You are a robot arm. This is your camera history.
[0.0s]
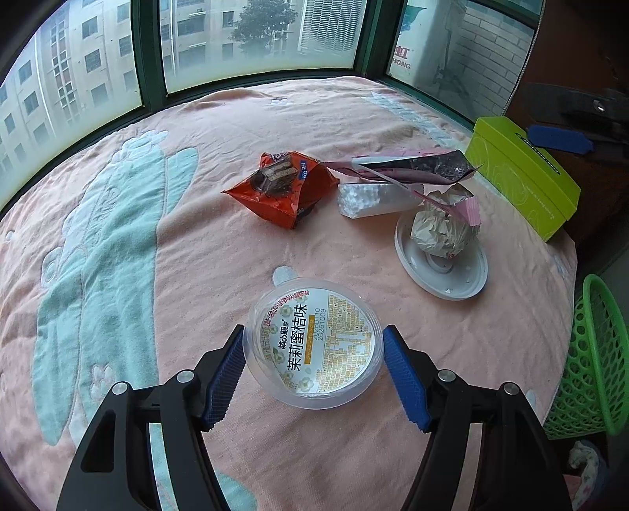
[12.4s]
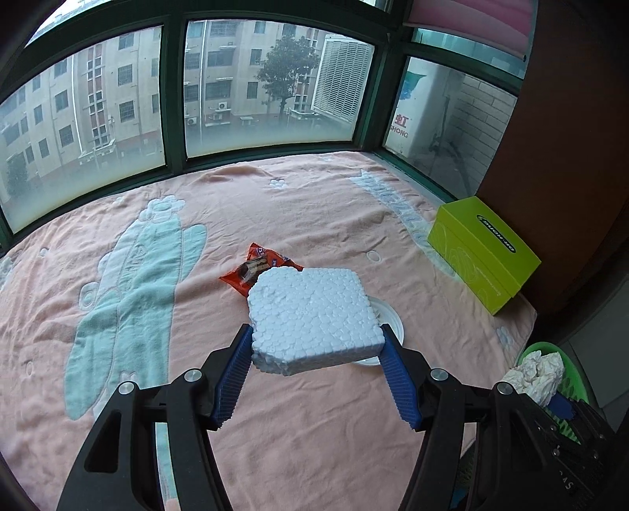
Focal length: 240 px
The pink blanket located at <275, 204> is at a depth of 45.5 cm.
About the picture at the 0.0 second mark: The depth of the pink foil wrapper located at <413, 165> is 15.7 cm.
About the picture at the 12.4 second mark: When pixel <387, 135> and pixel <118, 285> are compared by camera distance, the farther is pixel <387, 135>.
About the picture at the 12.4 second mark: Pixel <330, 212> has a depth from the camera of 46.3 cm.
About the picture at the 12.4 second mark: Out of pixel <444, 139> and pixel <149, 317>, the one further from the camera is pixel <444, 139>.
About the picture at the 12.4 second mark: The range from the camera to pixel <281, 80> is 50.0 cm.
